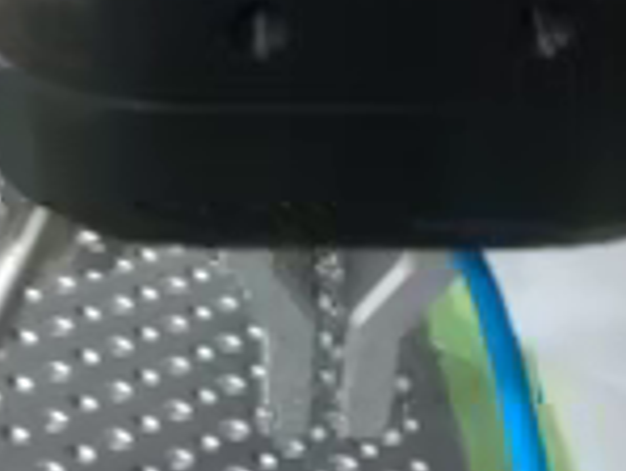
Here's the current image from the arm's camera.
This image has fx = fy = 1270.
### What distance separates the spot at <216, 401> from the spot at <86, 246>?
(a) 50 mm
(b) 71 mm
(b)

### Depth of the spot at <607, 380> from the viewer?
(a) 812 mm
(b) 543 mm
(b)

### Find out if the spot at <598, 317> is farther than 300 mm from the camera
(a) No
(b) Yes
(b)

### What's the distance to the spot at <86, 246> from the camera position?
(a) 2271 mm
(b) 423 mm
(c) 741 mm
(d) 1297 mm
(b)

